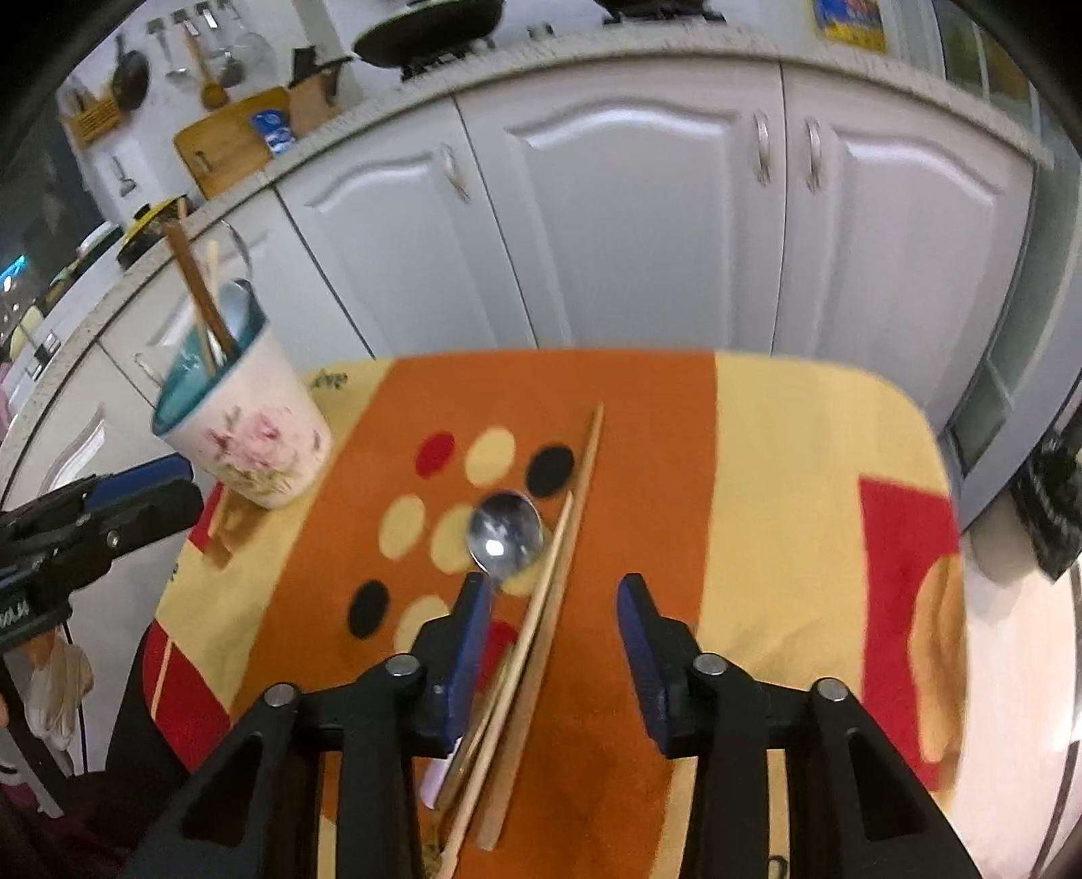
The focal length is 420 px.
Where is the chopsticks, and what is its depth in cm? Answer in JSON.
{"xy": [550, 619], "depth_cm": 18.2}
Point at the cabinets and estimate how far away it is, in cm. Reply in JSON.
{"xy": [643, 224], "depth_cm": 51.5}
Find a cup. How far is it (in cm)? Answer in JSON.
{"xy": [247, 433], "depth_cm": 21.9}
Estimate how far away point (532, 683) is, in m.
0.165
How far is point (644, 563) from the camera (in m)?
0.189
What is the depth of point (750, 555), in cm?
17.7
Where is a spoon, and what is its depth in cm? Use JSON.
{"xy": [506, 533], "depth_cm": 19.5}
